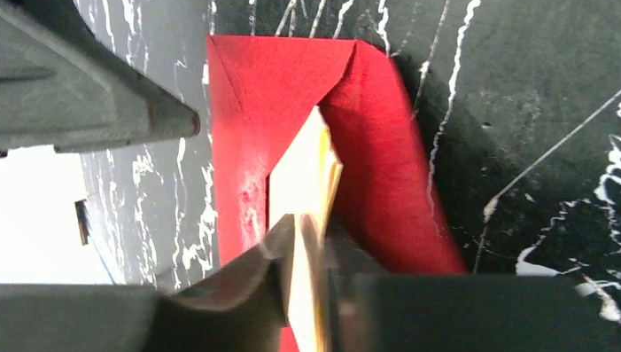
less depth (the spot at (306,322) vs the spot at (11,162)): The spot at (306,322)
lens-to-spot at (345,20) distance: 0.126 m
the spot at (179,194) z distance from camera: 0.281 m
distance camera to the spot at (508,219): 0.098 m
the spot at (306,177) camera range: 0.131 m
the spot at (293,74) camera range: 0.145 m
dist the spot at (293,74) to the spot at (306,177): 0.042 m
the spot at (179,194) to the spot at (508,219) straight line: 0.234 m
